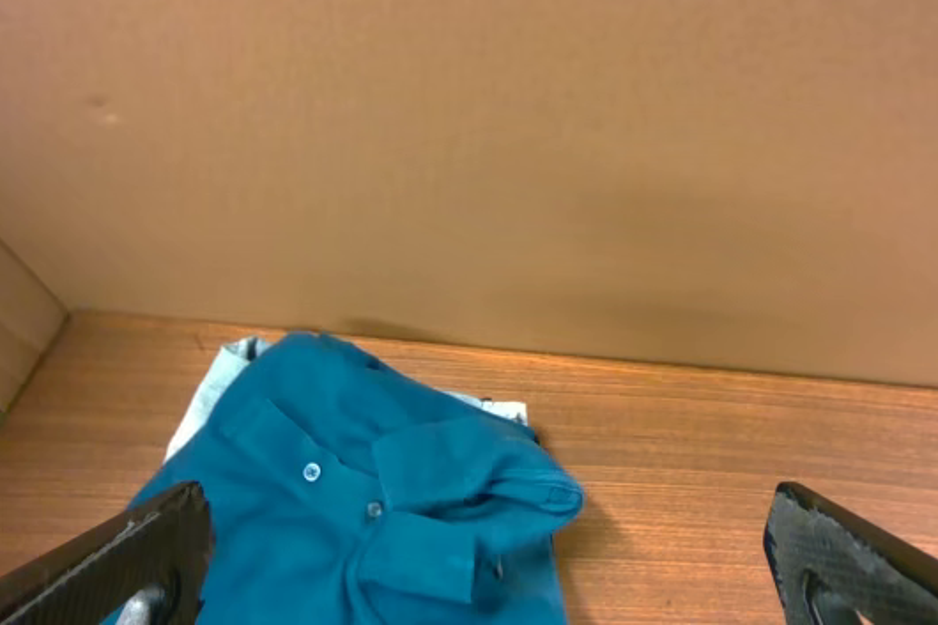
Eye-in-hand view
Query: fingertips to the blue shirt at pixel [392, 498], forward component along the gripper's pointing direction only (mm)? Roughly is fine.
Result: 188
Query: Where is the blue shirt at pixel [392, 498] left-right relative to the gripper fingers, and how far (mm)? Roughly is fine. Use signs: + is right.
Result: -60
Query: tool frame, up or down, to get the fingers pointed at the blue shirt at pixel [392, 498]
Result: down
